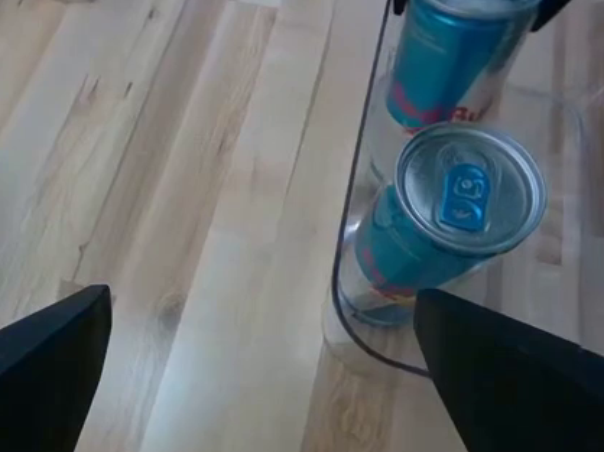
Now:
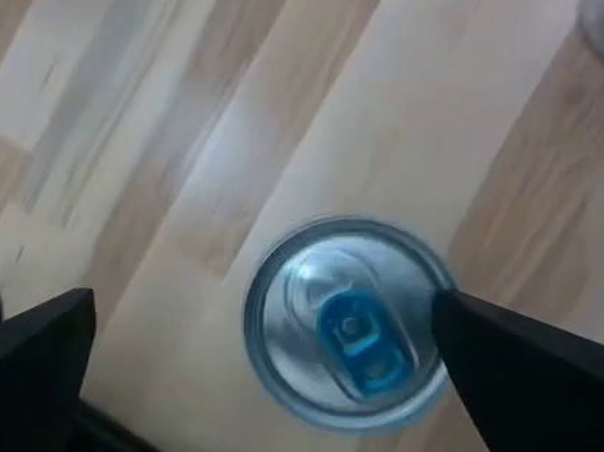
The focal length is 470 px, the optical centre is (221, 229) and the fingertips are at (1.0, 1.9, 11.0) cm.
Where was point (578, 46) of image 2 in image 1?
[333, 361]
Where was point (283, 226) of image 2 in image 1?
out of view
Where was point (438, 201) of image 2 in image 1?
out of view
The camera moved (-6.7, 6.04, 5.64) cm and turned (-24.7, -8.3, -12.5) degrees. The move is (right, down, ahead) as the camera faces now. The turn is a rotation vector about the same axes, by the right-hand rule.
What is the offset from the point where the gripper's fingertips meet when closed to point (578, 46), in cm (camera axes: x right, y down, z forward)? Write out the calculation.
Match in image 1: (333, 361)
Lens distortion: small
Without the rotation = (333, 361) rotated by (24.7, 8.3, 12.5) degrees = (393, 186)
Disparity in x = 393 - 578 = -185 px
Pixels from centre = 393 - 221 = 172 px
Depth = (focal length * move right - pixels from centre * move ahead) / disparity = (470 * (-6.7) - 172 * 5.64) / (-185) = (-3149 - 970.08) / (-185) = -4119.08 / (-185) = 22.3 cm
Right of the camera: about 17.2 cm
Down from the camera: about -8.8 cm
From the fingertips = (right, down, depth) - fingertips = (17.2, -8.8, 22.3) - (1.0, 1.9, 11.0) = (16.2, -10.7, 11.3) cm
Is that point where the fingertips would close? no
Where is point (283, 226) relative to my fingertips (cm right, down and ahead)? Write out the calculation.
Match in image 1: out of view, so can't triangulate
Depth by eye: about 24.1 cm
Right of the camera = (x - centre x) * depth / focal length = (283 - 221) * 24.1 / 470 = 3.2 cm
Down from the camera = (y - centre y) * depth / focal length = (226 - 229) * 24.1 / 470 = -0.2 cm
From the fingertips = (right, down, depth) - fingertips = (3.2, -0.2, 24.1) - (1.0, 1.9, 11.0) = (2.2, -2.1, 13.1) cm
Is that point where the fingertips would close? no
